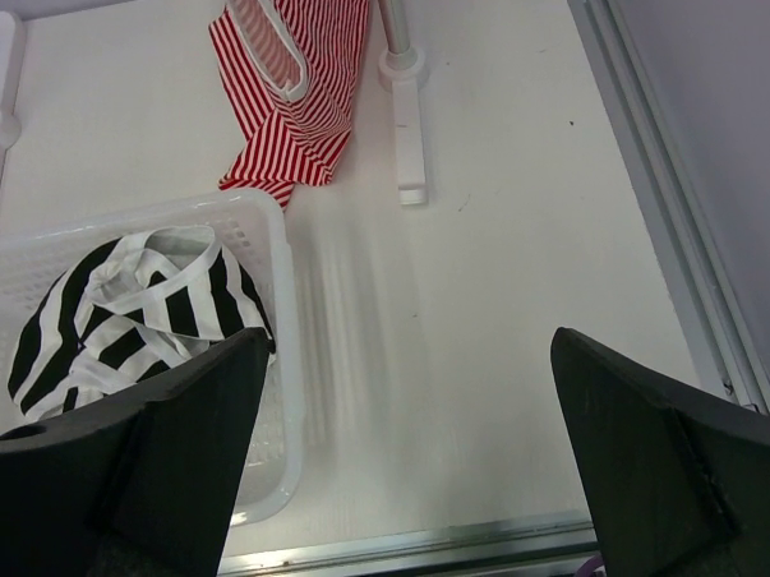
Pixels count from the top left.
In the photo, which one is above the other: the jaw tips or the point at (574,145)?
the point at (574,145)
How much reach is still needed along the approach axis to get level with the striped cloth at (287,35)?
0.269 m
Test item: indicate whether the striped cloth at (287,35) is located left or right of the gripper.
left
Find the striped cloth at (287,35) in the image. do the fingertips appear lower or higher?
lower
